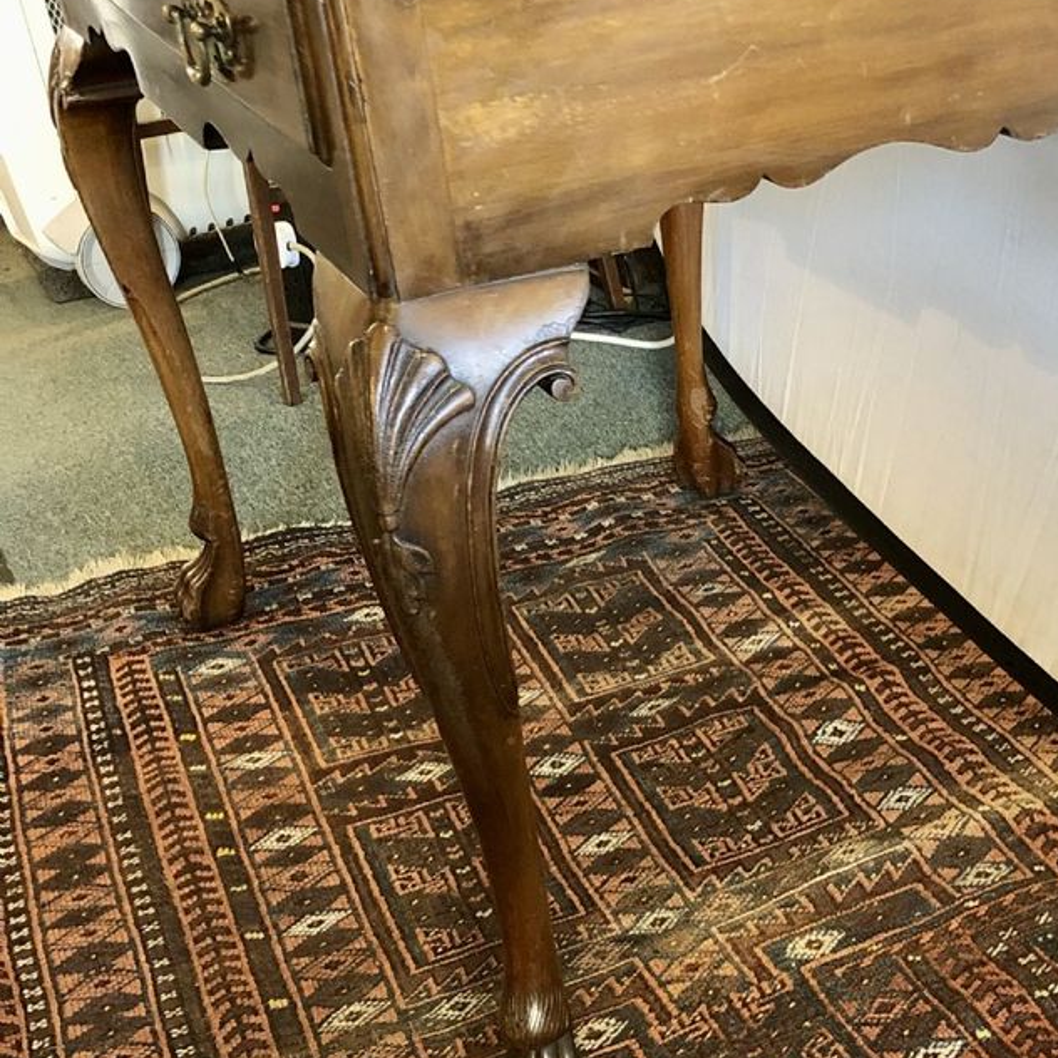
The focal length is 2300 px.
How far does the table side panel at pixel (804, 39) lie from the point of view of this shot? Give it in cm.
Its depth is about 124.1 centimeters.
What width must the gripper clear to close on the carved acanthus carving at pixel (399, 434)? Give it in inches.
Around 2.5 inches, I'd say.
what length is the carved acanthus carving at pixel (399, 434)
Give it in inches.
around 5.9 inches
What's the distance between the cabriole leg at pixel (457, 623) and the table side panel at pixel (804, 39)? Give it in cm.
Best guess: 37.4 centimeters.
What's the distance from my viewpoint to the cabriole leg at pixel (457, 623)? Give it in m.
Roughly 1.288 meters.
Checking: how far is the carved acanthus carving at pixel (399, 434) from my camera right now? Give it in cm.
About 122.0 centimeters from the camera.
